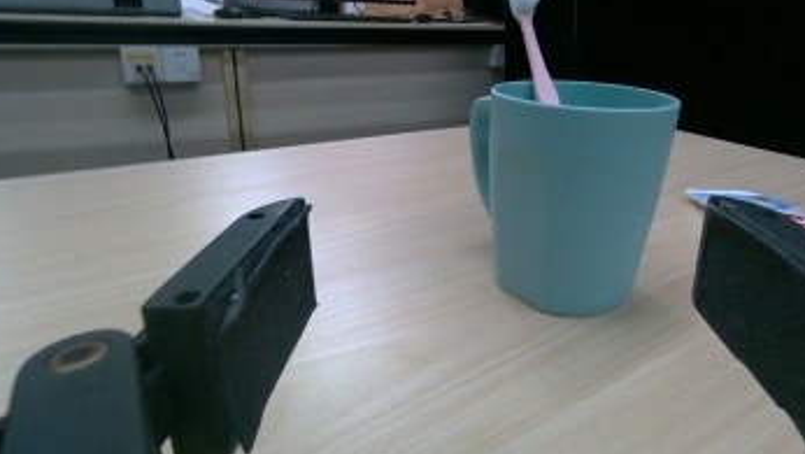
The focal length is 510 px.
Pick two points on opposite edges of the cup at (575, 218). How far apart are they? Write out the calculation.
Real size ≈ 12.4 cm
Edge pixels: (575, 82), (575, 315)
Apparent size = 315 - 82 = 233 px
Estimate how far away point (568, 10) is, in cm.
143.8
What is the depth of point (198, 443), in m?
0.066
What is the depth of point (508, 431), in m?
0.173
